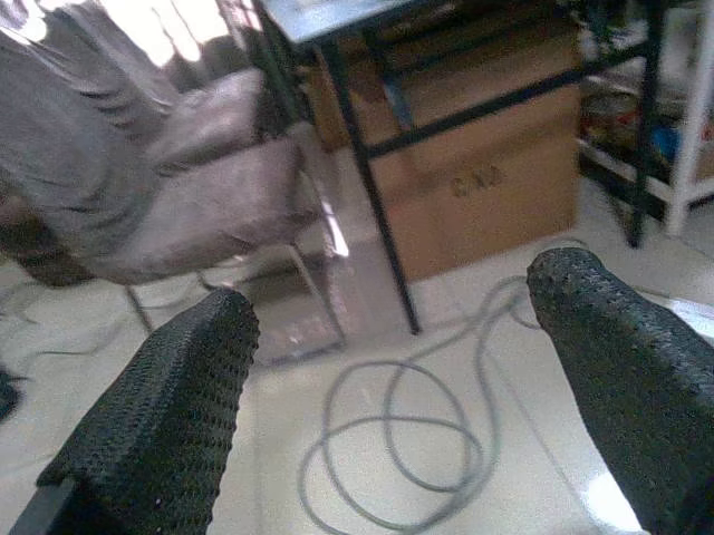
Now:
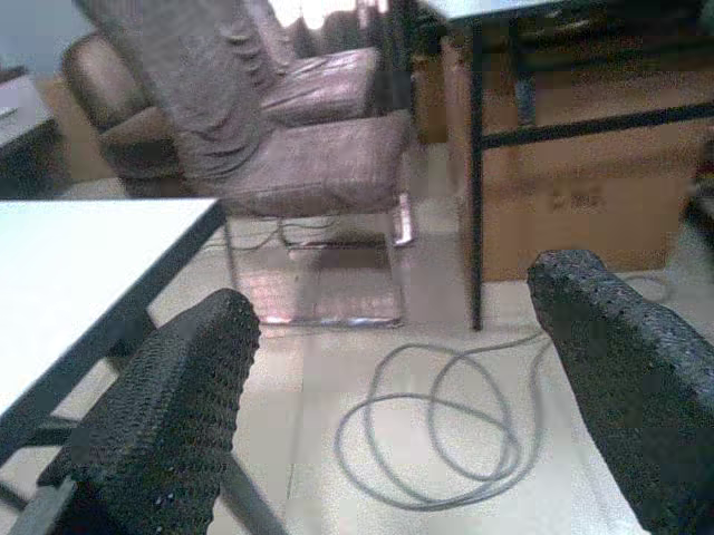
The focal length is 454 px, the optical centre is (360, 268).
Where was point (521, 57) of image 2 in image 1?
[384, 61]
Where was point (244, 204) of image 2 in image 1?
[144, 271]
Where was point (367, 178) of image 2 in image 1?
[265, 214]
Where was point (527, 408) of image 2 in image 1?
[479, 402]
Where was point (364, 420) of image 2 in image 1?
[324, 460]
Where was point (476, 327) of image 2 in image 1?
[414, 330]
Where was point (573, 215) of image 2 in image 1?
[480, 198]
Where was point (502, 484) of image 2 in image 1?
[471, 490]
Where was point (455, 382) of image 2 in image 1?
[406, 394]
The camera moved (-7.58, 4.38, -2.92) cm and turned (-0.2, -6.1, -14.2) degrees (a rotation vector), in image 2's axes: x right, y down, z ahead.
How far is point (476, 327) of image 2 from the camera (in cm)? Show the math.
Match in image 1: (414, 330)
Lens distortion: small
Without the rotation = (414, 330) rotated by (0.2, 6.1, 14.2) degrees = (446, 347)
Disparity in x = 446 - 476 = -30 px
Pixels from centre = 446 - 360 = 86 px
Depth = (focal length * move right - pixels from centre * move ahead) / disparity = (454 * (-7.58) - 86 * (-2.92)) / (-30) = (-3441.32 - (-251.12)) / (-30) = -3190.2 / (-30) = 106.3 cm
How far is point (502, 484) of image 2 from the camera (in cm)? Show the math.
Match in image 1: (471, 490)
Lens distortion: small
Without the rotation = (471, 490) rotated by (0.2, 6.1, 14.2) degrees = (463, 521)
Disparity in x = 463 - 502 = -39 px
Pixels from centre = 463 - 360 = 103 px
Depth = (focal length * move right - pixels from centre * move ahead) / disparity = (454 * (-7.58) - 103 * (-2.92)) / (-39) = (-3441.32 - (-300.76)) / (-39) = -3140.56 / (-39) = 80.5 cm
